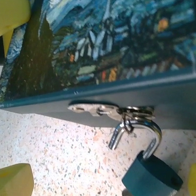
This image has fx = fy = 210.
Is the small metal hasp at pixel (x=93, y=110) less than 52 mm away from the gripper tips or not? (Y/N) Y
